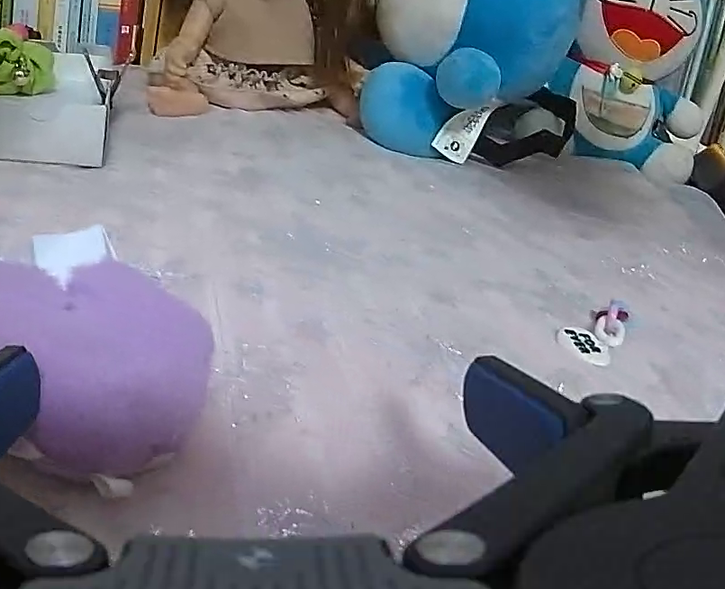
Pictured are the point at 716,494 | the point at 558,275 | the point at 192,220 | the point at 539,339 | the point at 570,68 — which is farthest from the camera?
the point at 570,68

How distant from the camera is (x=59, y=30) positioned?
58.9 cm

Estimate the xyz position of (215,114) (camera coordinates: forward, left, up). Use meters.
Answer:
(0.500, 0.113, 0.139)

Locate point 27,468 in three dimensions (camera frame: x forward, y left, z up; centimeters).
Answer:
(15.5, 8.4, -4.8)

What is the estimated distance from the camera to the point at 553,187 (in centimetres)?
49.7

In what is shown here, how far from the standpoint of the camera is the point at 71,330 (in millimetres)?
160

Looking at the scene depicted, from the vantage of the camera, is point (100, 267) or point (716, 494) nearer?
point (716, 494)

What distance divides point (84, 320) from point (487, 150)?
0.410m

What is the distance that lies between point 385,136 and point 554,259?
7.56 inches

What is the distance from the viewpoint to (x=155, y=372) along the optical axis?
0.524ft

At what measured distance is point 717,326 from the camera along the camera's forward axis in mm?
331

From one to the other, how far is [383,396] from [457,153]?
1.063 ft

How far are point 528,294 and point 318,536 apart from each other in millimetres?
191

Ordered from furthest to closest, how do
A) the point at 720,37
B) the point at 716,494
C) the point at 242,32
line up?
the point at 720,37 > the point at 242,32 > the point at 716,494

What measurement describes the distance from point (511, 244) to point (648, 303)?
86 mm

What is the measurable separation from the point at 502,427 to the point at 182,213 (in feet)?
0.751

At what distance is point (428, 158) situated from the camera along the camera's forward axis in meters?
0.502

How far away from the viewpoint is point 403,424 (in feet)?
0.704

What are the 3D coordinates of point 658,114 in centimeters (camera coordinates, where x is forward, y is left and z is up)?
(61.0, -30.2, 16.7)

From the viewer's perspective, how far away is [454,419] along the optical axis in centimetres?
22.3

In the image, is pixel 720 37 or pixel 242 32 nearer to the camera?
pixel 242 32

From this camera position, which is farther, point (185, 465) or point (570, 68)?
point (570, 68)

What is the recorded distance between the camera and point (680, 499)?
72mm
